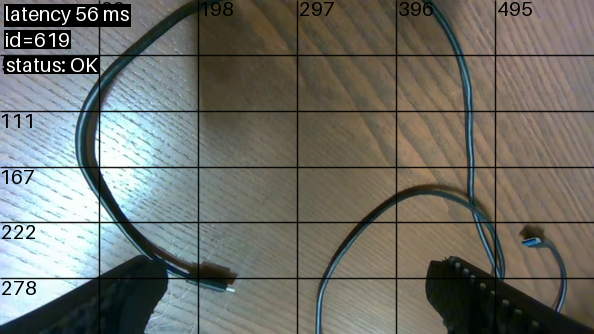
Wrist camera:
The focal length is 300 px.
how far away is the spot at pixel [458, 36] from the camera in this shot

Maybe 194 mm.

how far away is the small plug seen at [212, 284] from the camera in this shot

The camera is 207 mm from the small plug seen at [212, 284].

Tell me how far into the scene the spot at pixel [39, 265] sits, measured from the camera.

That's 173 mm.

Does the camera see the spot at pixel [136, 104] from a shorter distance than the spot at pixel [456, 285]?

no

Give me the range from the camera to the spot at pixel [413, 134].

Estimated at 211 mm.

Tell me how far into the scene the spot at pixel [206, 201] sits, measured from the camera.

Roughly 187 mm.

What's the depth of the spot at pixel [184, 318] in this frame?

213 mm from the camera.

